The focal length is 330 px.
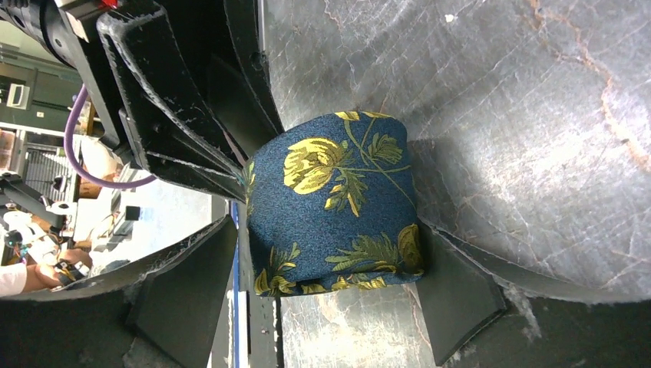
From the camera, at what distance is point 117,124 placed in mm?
165

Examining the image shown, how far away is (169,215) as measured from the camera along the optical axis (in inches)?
19.31

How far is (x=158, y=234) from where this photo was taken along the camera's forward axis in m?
0.529

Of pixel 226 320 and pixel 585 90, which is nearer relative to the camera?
pixel 585 90

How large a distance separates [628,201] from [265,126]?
155 mm

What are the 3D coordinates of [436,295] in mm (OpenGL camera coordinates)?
(36, -36, -107)

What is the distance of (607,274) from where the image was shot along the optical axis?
9.8cm

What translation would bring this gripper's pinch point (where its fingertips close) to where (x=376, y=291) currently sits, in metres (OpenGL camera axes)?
(0.028, -0.037, -0.018)

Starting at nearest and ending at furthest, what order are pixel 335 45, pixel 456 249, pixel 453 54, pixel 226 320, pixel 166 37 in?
pixel 456 249, pixel 166 37, pixel 453 54, pixel 335 45, pixel 226 320

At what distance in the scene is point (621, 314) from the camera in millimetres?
44

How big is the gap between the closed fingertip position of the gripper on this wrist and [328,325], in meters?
0.078

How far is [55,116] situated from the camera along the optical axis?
3545 mm

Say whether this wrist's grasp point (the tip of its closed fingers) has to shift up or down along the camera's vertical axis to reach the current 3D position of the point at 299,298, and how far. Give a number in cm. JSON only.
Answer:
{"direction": "down", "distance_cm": 5.8}

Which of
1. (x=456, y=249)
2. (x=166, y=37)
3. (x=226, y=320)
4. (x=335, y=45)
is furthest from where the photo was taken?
(x=226, y=320)

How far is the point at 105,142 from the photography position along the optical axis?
0.175 m

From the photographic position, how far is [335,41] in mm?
218

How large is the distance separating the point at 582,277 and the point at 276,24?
0.919 ft

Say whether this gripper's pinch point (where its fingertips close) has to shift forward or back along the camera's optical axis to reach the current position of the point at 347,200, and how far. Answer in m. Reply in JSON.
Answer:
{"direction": "back", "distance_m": 0.037}

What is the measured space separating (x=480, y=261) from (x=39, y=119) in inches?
181.73

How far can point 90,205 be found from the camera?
35.27 inches

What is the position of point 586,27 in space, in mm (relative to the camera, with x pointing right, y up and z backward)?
(88, 53, -109)

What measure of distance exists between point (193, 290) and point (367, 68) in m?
0.150

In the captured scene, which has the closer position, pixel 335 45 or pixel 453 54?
pixel 453 54

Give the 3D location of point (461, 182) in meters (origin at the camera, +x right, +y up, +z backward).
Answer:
(0.058, 0.001, -0.138)

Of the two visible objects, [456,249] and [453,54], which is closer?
[456,249]

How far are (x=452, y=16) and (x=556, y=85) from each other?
6.0cm

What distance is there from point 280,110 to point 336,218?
0.571 feet
